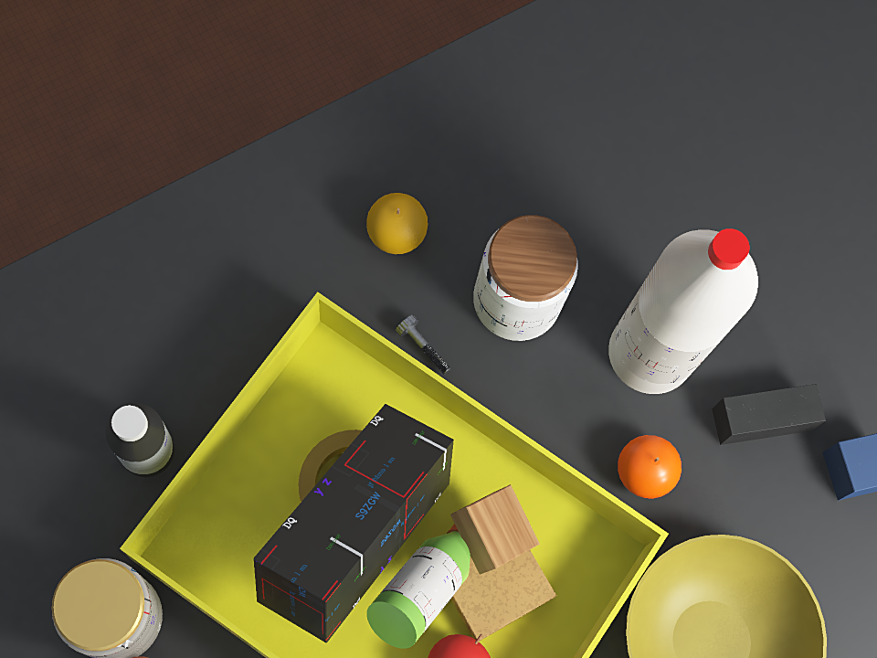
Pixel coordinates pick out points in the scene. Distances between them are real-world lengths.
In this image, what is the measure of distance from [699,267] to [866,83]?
0.498 metres

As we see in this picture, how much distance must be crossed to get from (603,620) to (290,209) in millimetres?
519

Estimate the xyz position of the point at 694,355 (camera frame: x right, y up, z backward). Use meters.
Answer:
(0.234, -0.025, -1.302)

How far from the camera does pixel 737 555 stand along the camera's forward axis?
53.43 inches

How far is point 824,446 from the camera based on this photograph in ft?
4.689

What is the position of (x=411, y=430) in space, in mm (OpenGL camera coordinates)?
(-25, -93, -1302)

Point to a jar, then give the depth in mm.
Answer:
[524,277], 1319 mm

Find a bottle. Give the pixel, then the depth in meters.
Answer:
(420,589), 1.249 meters

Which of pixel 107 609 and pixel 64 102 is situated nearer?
pixel 107 609

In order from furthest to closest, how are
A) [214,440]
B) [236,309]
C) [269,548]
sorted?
1. [236,309]
2. [214,440]
3. [269,548]

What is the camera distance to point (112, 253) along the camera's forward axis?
144.1 cm

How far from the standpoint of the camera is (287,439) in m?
1.394

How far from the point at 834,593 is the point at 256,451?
579 millimetres

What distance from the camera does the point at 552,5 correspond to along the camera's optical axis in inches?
61.18

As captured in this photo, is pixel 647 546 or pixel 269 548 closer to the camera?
pixel 269 548

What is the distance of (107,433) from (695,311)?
0.538 meters

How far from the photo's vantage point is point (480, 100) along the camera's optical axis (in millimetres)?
1516

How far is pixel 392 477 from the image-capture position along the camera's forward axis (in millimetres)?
1266

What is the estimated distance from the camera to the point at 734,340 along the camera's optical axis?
145.6cm
